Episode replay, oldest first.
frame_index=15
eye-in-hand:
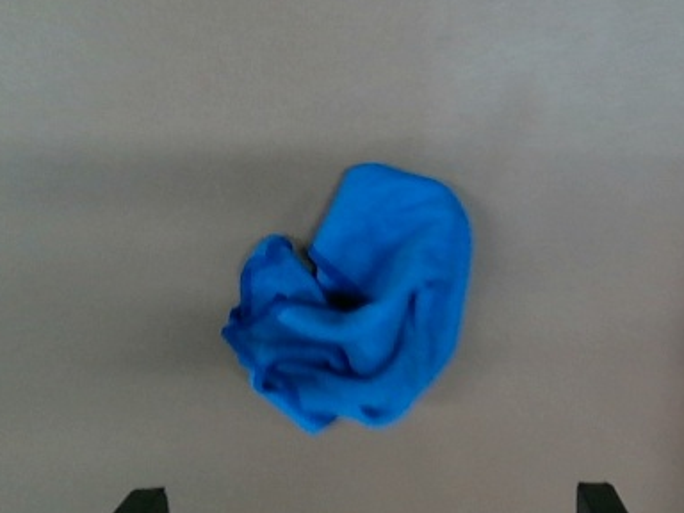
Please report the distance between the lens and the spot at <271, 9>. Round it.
Around 35 cm
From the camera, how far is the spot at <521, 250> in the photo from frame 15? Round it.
Around 37 cm
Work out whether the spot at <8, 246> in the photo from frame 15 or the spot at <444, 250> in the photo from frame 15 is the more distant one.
The spot at <8, 246> in the photo from frame 15
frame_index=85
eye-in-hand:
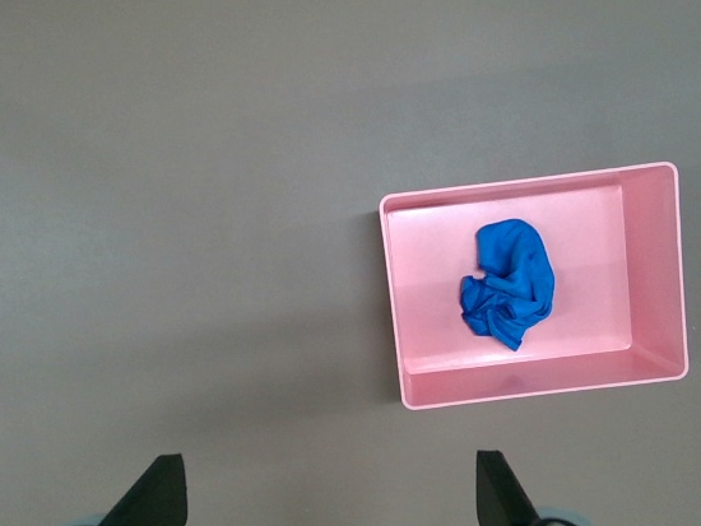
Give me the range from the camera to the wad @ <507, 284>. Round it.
Around 59 cm
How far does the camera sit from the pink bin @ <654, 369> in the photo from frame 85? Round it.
Around 57 cm
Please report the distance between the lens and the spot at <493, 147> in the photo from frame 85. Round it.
Around 62 cm
